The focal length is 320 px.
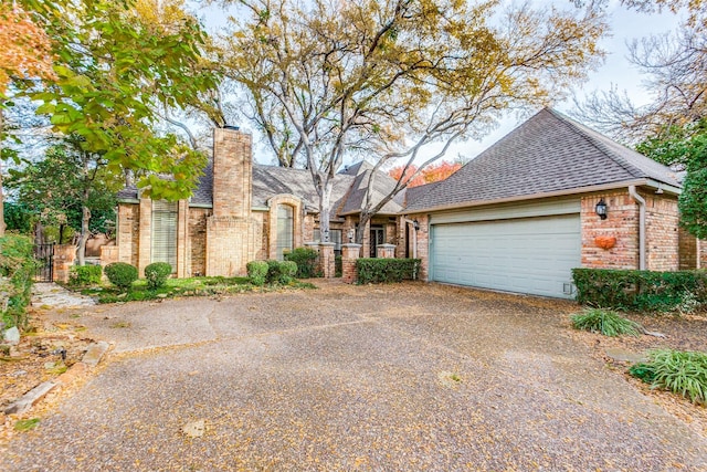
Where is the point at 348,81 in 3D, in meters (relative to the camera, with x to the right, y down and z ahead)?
(-0.18, -5.73, 11.78)

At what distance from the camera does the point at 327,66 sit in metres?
12.0

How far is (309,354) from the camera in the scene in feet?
13.1

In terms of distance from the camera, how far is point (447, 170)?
2873 centimetres

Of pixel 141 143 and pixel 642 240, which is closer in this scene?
pixel 141 143

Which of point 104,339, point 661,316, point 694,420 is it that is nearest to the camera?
point 694,420

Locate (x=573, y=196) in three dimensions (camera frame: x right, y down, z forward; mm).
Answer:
(5217, -941, 7531)

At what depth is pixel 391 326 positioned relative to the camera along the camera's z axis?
17.8 feet

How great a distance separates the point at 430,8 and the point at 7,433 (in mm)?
12320

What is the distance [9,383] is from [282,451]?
9.35ft

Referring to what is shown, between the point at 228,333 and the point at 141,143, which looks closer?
the point at 141,143

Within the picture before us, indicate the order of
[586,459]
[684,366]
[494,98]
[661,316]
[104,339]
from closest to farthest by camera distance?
[586,459], [684,366], [104,339], [661,316], [494,98]

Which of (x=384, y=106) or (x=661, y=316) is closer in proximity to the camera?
(x=661, y=316)

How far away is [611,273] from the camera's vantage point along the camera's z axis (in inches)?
253

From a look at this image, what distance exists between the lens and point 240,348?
421cm

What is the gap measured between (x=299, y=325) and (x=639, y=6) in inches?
346

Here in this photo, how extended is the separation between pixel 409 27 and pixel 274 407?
1156cm

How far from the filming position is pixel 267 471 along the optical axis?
196 cm

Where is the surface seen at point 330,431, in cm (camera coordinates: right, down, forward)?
(-17, 145, 237)

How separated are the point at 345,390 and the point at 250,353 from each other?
161 centimetres

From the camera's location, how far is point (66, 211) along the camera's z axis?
42.2ft

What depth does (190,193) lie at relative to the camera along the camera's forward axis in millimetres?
3934

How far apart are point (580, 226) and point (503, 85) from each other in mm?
7114
